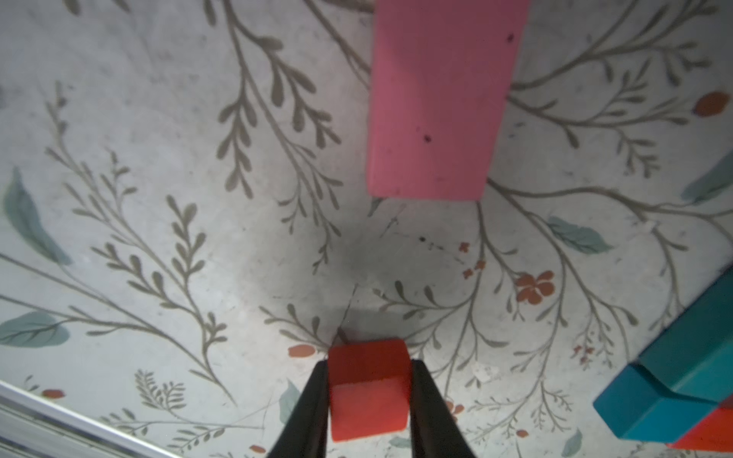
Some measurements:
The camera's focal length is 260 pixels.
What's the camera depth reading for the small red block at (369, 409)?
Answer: 9.0 cm
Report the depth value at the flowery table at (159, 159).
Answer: 6.9 cm
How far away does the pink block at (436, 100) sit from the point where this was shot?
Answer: 5.4 cm
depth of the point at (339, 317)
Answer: 9.5 cm
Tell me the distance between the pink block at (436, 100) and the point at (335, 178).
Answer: 3.3 cm
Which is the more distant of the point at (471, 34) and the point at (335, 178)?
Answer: the point at (335, 178)
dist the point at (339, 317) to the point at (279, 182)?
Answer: 5.1 cm
